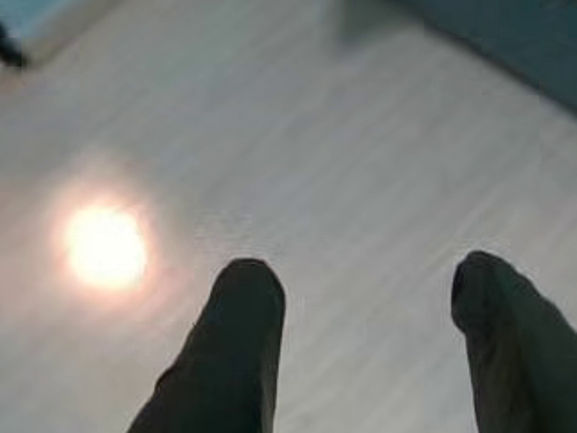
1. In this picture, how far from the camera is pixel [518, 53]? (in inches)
~35.2 in
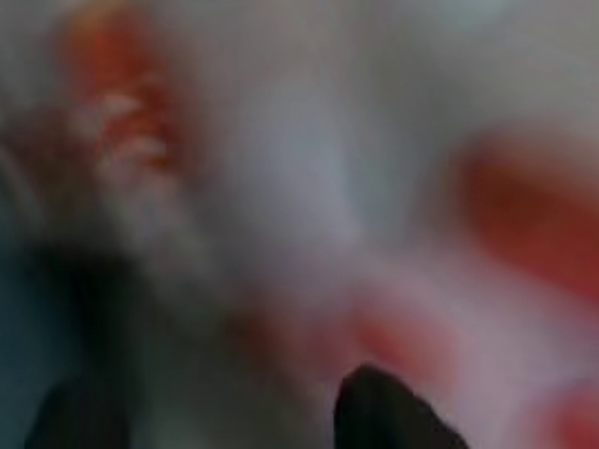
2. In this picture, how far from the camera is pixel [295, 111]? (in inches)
~6.2 in
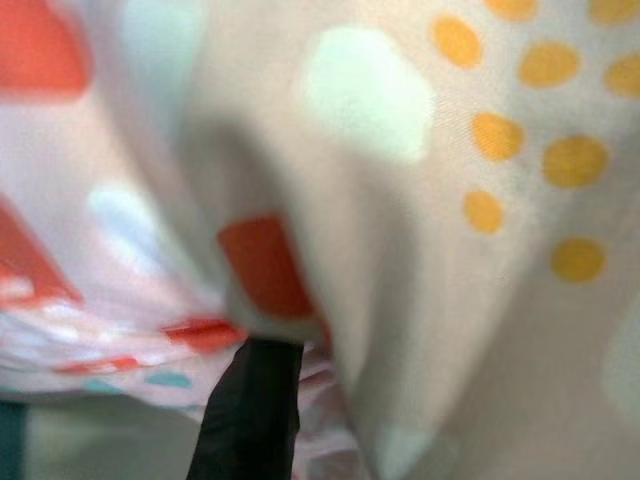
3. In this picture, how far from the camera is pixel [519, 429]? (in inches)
~3.0 in
